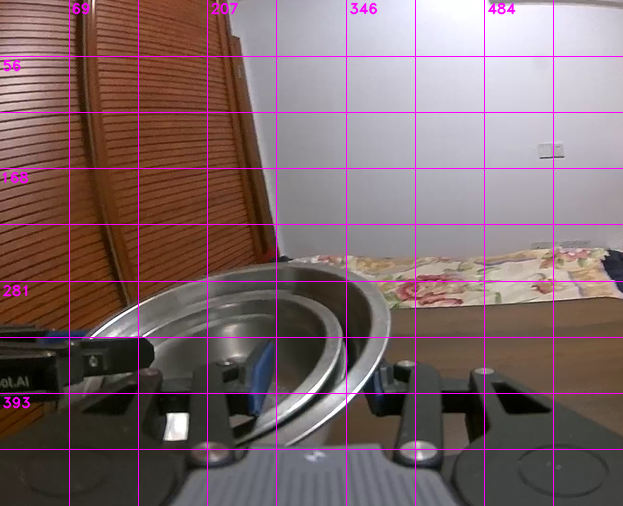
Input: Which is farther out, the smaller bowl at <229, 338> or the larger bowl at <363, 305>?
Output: the smaller bowl
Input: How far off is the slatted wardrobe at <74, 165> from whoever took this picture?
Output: 0.804 metres
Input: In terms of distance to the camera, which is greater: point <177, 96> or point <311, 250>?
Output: point <311, 250>
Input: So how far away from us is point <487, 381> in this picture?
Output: 0.083 metres
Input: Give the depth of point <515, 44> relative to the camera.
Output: 1.583 metres
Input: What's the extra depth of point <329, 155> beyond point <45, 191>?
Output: 1.563 metres
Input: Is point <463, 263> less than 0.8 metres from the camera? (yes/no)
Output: no
